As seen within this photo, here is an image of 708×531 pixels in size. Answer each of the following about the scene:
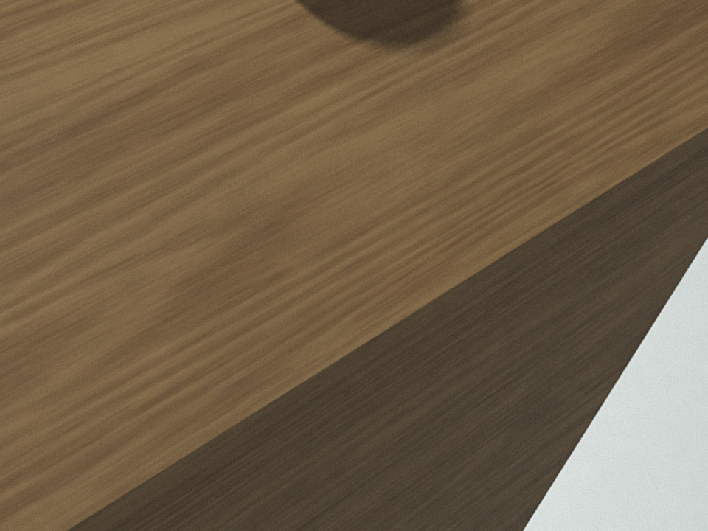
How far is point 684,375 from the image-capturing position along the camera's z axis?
2.485 metres

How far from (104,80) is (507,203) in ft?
0.419

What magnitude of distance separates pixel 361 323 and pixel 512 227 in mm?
67

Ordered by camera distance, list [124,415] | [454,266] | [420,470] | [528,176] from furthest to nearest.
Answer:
1. [420,470]
2. [528,176]
3. [454,266]
4. [124,415]

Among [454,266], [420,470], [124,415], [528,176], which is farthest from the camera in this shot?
[420,470]

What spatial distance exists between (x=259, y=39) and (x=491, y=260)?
107 mm

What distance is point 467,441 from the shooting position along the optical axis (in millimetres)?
597

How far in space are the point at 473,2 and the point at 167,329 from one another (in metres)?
0.188

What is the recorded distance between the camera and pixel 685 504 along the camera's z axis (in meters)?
2.320

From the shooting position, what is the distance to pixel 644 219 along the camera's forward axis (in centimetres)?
55.6

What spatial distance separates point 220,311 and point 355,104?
9.9 centimetres

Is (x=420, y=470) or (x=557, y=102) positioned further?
(x=420, y=470)

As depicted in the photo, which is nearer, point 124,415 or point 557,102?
point 124,415

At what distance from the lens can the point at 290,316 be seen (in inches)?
17.01

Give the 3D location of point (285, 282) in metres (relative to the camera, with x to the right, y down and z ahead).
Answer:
(-0.019, 0.005, 0.440)

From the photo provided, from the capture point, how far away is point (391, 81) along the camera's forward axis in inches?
19.90

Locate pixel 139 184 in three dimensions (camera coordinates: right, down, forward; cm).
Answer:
(-6.1, -2.3, 45.0)

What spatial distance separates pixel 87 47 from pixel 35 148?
47 mm

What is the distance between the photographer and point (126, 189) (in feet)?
1.468

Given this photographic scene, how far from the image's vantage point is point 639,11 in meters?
0.563

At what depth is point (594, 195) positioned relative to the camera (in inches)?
19.47

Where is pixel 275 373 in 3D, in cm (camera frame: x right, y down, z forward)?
(-2.1, 2.9, 41.8)
